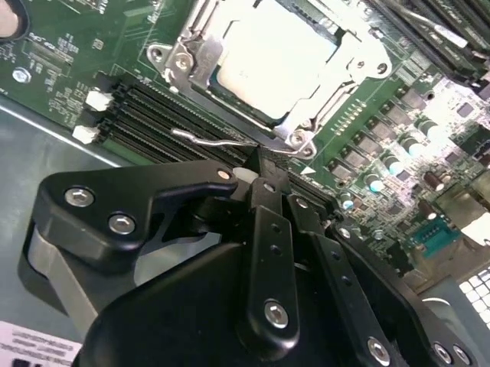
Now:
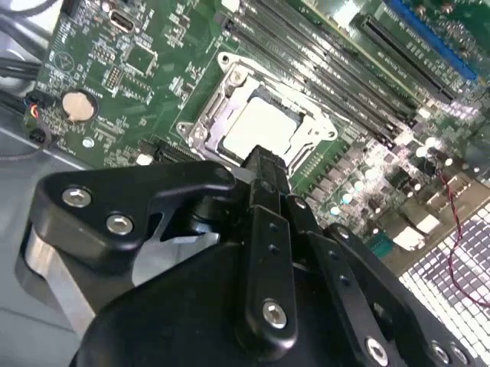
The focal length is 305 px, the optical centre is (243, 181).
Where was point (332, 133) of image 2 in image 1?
[384, 66]
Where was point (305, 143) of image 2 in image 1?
[343, 81]
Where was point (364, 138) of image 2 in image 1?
[432, 77]
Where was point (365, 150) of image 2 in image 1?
[431, 96]
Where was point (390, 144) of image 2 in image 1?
[475, 84]
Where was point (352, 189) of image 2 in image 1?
[404, 156]
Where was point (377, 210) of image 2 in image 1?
[439, 187]
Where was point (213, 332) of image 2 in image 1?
on the gripper
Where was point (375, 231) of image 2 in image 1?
[431, 215]
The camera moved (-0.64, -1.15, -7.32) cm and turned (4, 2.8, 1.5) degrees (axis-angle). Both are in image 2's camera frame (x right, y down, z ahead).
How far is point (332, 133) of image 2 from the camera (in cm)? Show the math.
Match in image 1: (384, 66)
Lens distortion: small
With the camera's turn undone = (384, 66) rotated by (-4, -2.8, -1.5) degrees = (361, 89)
Disparity in y = 89 - 133 = -44 px
Pixels from centre = 89 - 181 = -92 px
Depth = (focal length * move down - pixels from centre * move ahead) / disparity = (305 * (-1.15) - (-92) * (-7.32)) / (-44) = (-350.75 - 673.44) / (-44) = -1024.19 / (-44) = 23.3 cm
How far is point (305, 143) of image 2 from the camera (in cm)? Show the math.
Match in image 1: (343, 81)
Lens distortion: small
With the camera's turn undone = (343, 81) rotated by (-4, -2.8, -1.5) degrees = (323, 103)
Disparity in y = 103 - 143 = -40 px
Pixels from centre = 103 - 181 = -78 px
Depth = (focal length * move down - pixels from centre * move ahead) / disparity = (305 * (-1.15) - (-78) * (-7.32)) / (-40) = (-350.75 - 570.96) / (-40) = -921.71 / (-40) = 23.0 cm
